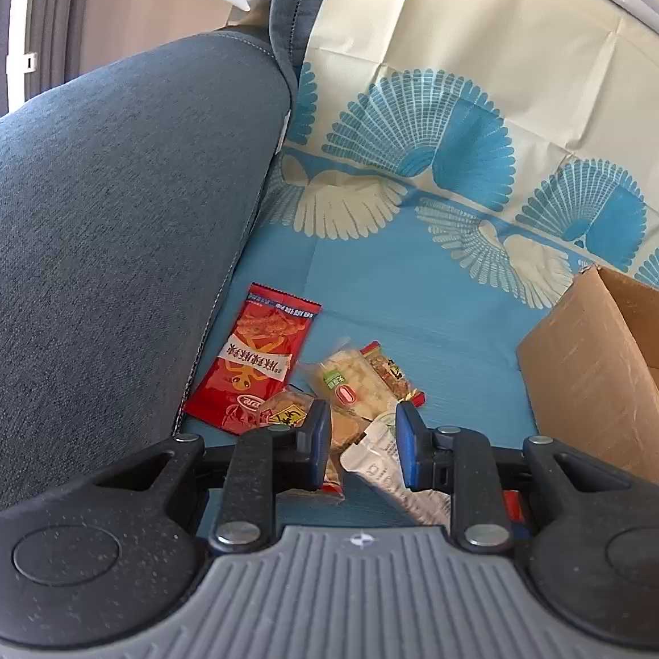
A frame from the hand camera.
the red chip packet camera distance ... 305mm.
gripper opening for the red chip packet ... 54mm.
the cardboard box located at (632, 375) distance from the red chip packet located at (253, 365) ... 281mm.
